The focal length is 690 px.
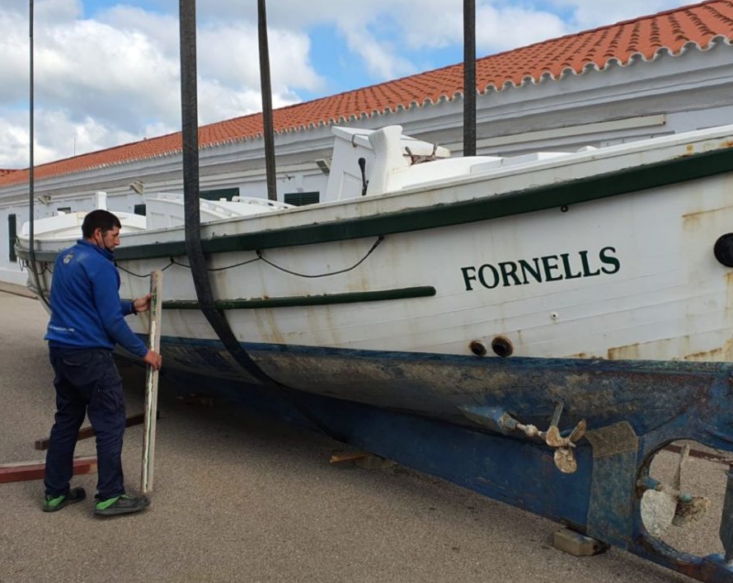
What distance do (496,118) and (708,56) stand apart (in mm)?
2121

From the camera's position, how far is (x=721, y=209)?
8.24 feet

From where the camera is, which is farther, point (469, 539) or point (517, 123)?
point (517, 123)

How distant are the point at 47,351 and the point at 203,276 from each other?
5.57 m

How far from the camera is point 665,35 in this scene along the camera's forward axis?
7160 mm

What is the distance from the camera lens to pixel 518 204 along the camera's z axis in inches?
112

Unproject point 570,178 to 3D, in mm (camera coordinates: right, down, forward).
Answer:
(810, -447, 2736)

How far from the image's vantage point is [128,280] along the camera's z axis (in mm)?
5164

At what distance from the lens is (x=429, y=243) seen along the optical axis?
3154 mm

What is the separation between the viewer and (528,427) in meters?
3.02

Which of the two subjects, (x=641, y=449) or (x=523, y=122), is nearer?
(x=641, y=449)

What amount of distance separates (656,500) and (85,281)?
9.20 feet

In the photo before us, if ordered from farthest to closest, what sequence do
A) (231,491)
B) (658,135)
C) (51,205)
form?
(51,205), (658,135), (231,491)

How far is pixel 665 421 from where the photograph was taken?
2.73 m

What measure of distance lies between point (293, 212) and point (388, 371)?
0.95 m

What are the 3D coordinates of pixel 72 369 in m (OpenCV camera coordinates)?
(-1.47, 0.39, 3.50)

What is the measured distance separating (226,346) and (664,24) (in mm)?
6781

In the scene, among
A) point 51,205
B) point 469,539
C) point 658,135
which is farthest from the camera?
point 51,205

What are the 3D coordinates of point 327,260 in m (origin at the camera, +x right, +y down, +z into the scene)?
(-0.19, -0.16, 3.52)

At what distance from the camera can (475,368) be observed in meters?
3.20

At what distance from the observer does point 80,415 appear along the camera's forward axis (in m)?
3.67

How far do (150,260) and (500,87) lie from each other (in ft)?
13.2

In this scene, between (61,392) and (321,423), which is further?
(321,423)
